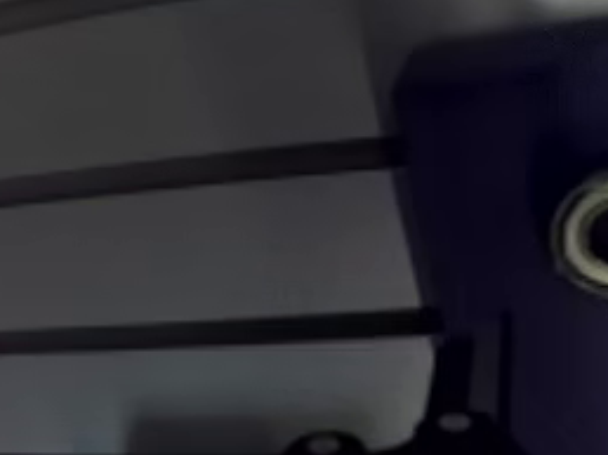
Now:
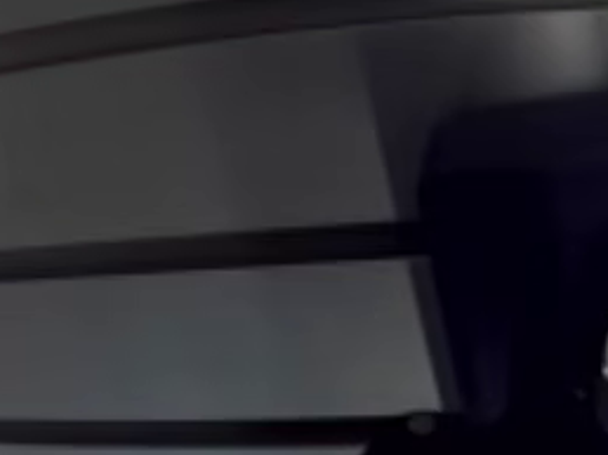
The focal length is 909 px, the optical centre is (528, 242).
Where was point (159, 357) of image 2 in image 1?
[177, 263]
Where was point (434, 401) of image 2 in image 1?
[414, 293]
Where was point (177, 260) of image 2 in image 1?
[195, 177]
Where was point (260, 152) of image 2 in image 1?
[265, 81]
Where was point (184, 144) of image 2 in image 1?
[204, 76]
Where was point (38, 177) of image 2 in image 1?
[81, 108]
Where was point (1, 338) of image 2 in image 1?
[40, 252]
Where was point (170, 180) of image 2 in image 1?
[191, 106]
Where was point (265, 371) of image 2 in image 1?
[267, 273]
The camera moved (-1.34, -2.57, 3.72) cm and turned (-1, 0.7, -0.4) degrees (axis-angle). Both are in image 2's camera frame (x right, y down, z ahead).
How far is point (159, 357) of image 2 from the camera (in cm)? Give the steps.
In image 1: (177, 263)
Lens distortion: too large to triangulate
Estimated depth: about 19.9 cm
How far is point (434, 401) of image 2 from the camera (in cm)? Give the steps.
In image 1: (414, 293)
Lens distortion: small
With the camera's turn undone = (414, 293) rotated by (1, -0.7, 0.4) degrees = (403, 276)
Shift in y = 276 - 401 = -125 px
Pixels from centre = 276 - 242 = 34 px
Depth = (focal length * move down - pixels from centre * move ahead) / shift = (909 * (-2.57) - 34 * 3.72) / (-125) = (-2336.13 - 126.48) / (-125) = -2462.61 / (-125) = 19.7 cm
